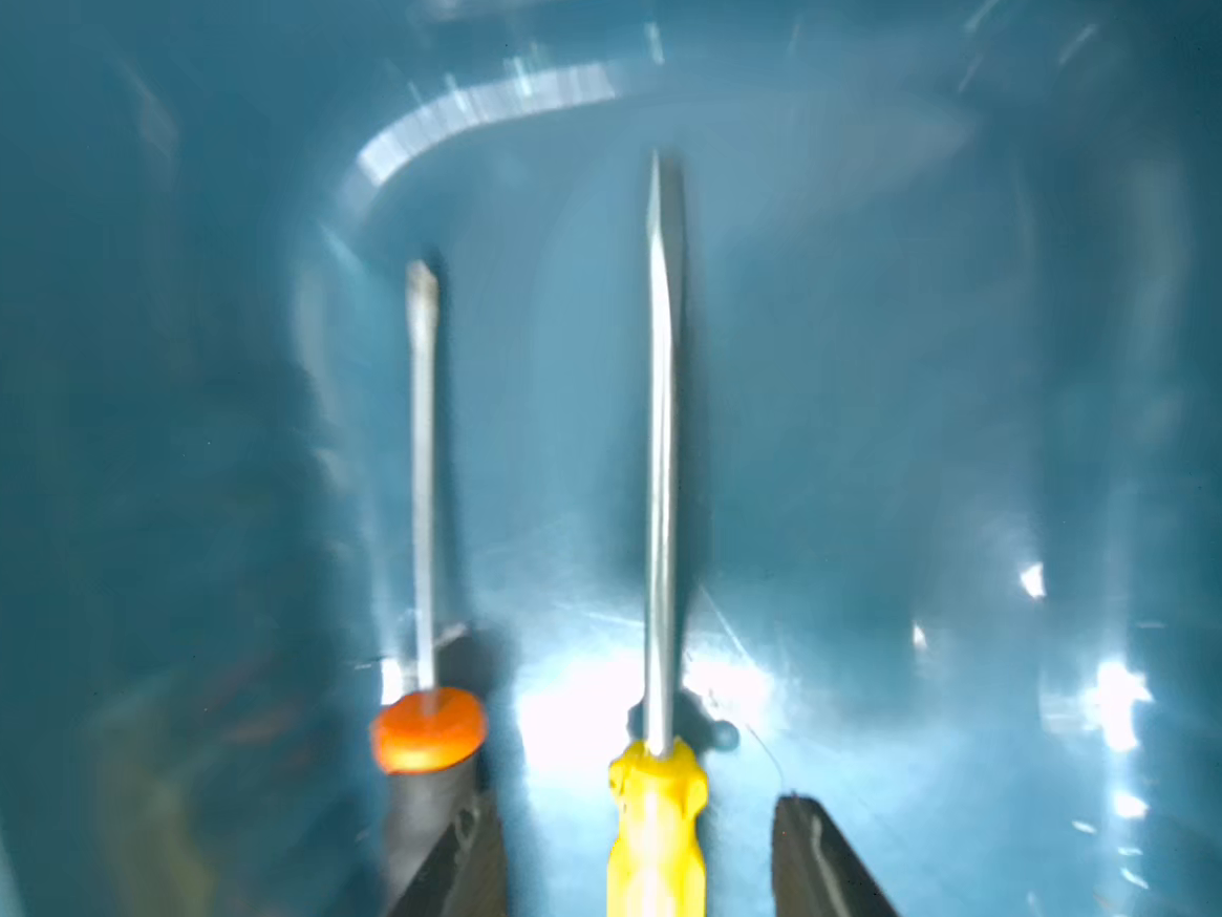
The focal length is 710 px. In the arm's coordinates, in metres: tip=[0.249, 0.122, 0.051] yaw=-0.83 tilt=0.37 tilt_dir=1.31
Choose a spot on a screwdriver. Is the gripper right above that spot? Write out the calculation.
Screwdriver: at (657, 882)
Spot straight below the gripper: (672, 714)
Gap right in the picture ≈ 0.000 m
Gap up in the picture ≈ -0.024 m
Picture right, in the arm's axes = (cos(yaw), sin(yaw)) = (cos(-0.83), sin(-0.83)) = (0.675, -0.738)
Picture up, in the arm's axes = (-sin(yaw), cos(yaw)) = (0.738, 0.675)
Move = gap right * picture right + gap up * picture up = 0.000 * (0.675, -0.738) + (-0.024) * (0.738, 0.675) = (-0.018, -0.016) m
New position = tip + move = (0.249, 0.122) + (-0.018, -0.016) = (0.231, 0.106) m
Distance to move = sqrt((-0.018)^2 + (-0.016)^2) = 0.024 m
Lined up (within 0.02 m)? 0.024 >= 0.02, so no
